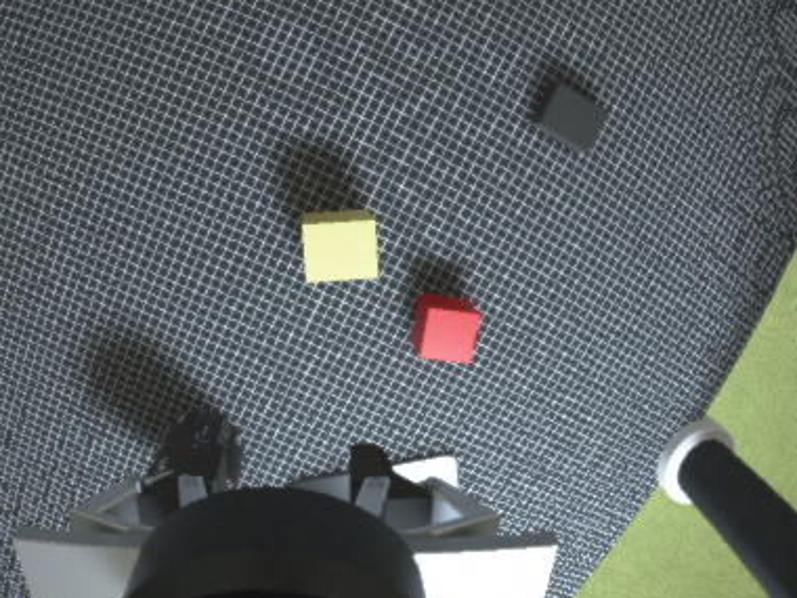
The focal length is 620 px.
On the wrist camera, does the arm need to shift up or down to be pointed dead at the block at column 569, row 116? up
How far does the block at column 445, row 328 sit to either side of the jaws? 10.5 centimeters right
Identify whether the end effector should move up or down in the wrist image to point at the block at column 340, row 246. up
To line the hand up with the spot at pixel column 76, row 91, how far left or right, and how far up or down? 18.3 centimeters left; 13.8 centimeters up
How far in front of the end effector tip, along its axis, is the block at column 445, row 328? about 28.2 centimeters
